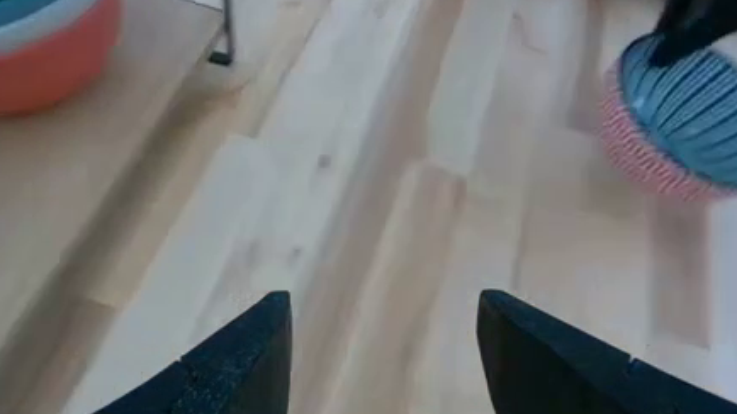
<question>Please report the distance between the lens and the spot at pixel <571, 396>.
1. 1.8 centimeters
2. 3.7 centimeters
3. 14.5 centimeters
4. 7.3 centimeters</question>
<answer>4.</answer>
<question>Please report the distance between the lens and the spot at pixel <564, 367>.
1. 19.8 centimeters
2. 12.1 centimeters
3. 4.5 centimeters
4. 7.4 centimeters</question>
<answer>4.</answer>
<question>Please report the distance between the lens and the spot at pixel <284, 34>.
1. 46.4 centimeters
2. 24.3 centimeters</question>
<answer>1.</answer>
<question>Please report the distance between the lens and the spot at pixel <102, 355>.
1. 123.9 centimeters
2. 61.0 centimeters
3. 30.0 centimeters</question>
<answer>3.</answer>
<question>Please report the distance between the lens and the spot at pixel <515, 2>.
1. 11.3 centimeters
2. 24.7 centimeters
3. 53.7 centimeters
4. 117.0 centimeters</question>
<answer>3.</answer>
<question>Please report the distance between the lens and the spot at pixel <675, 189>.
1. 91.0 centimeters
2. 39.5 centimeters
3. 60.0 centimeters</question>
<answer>2.</answer>
